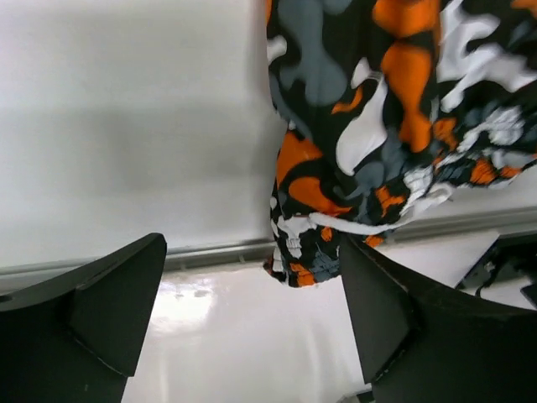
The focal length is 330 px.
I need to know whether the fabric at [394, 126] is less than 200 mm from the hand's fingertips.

yes

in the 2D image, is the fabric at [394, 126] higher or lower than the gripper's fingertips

higher

